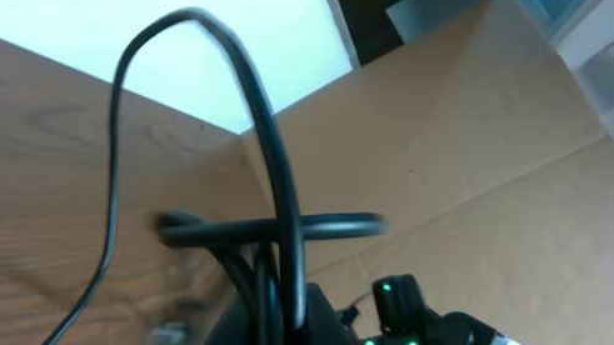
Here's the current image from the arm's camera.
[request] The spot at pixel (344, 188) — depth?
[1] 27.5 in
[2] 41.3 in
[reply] 2
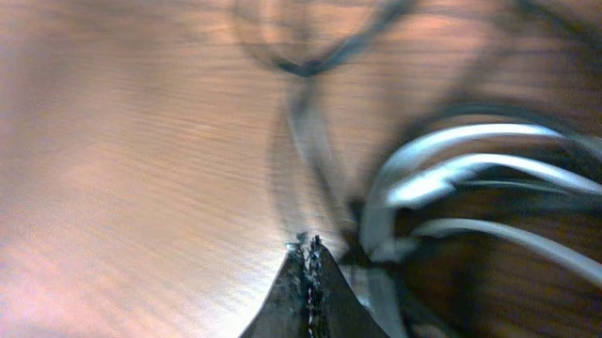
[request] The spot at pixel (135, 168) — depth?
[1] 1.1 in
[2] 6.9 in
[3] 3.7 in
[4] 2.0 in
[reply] 2
